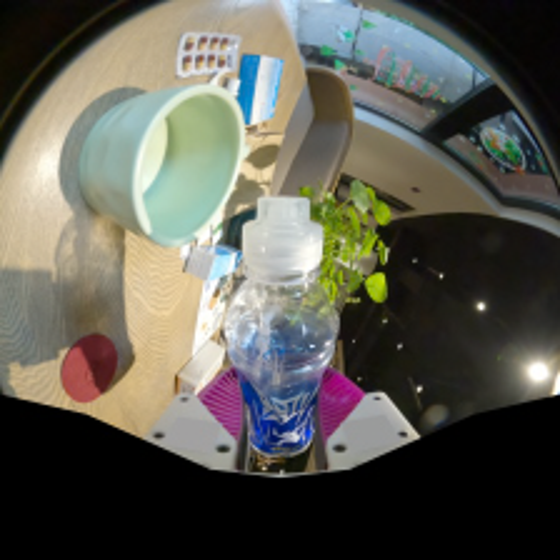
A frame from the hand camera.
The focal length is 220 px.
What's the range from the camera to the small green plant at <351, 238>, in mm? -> 347mm.
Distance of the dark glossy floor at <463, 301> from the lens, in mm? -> 2301mm.
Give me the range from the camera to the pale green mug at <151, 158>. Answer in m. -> 0.135m.
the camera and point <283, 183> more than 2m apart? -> No.
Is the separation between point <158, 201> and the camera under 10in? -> Yes.
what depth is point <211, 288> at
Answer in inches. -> 16.1in.
